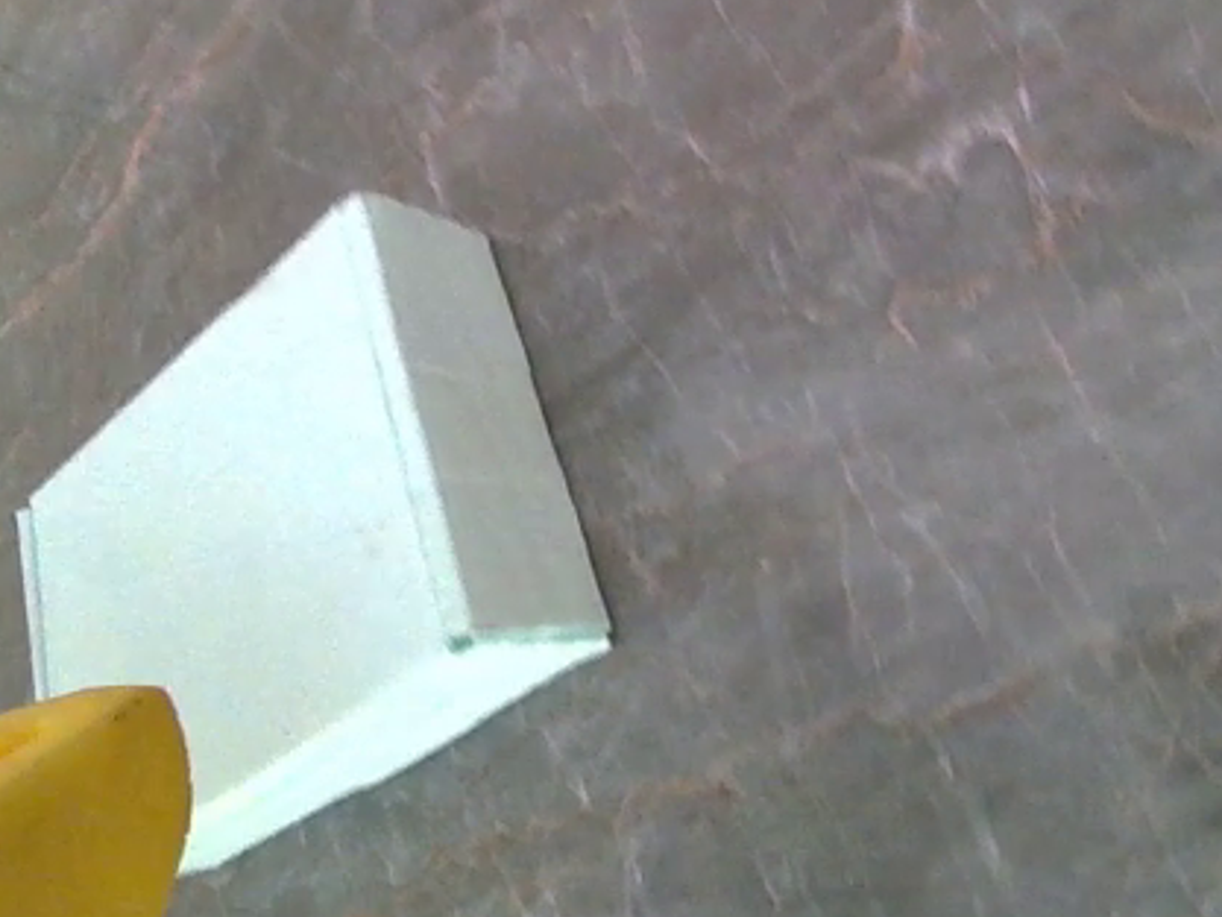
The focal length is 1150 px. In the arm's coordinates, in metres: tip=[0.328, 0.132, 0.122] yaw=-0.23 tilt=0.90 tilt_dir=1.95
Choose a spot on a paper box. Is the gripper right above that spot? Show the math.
Paper box: pixel (282, 531)
Spot straight below the gripper: (1154, 663)
Offset right in the image: about -0.163 m
Offset up in the image: about 0.022 m
Image right, in the arm's axes = (cos(yaw), sin(yaw)) = (cos(-0.23), sin(-0.23)) = (0.974, -0.228)
Image up, in the arm's axes = (-sin(yaw), cos(yaw)) = (0.228, 0.974)
Move = offset right * image right + offset up * image up = -0.163 * (0.974, -0.228) + 0.022 * (0.228, 0.974) = (-0.154, 0.059) m
New position = tip + move = (0.328, 0.132) + (-0.154, 0.059) = (0.174, 0.191) m
Distance to move = sqrt((-0.154)^2 + 0.059^2) = 0.165 m
Lined up (within 0.02 m)? 0.165 >= 0.02, so no
